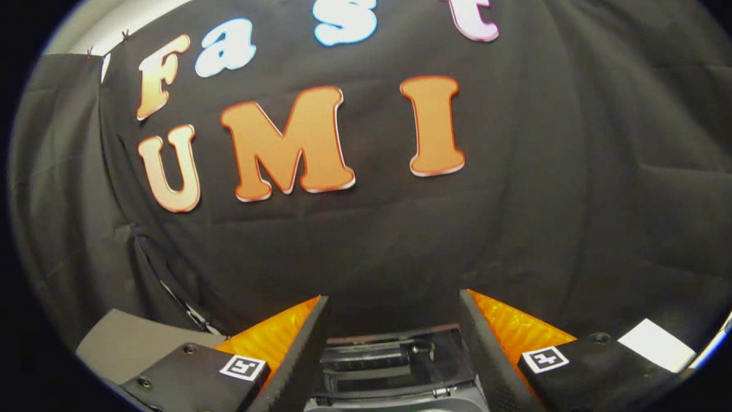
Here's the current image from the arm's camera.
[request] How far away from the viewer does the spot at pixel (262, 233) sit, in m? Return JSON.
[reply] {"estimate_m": 0.826}
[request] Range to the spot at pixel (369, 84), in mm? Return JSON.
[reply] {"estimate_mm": 677}
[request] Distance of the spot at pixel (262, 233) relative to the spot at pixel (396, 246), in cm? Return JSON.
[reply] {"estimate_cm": 43.7}
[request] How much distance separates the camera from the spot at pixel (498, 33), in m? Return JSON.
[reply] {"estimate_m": 0.606}
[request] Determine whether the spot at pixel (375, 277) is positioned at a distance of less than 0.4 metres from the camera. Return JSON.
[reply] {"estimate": false}
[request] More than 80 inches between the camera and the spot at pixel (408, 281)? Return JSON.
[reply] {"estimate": false}
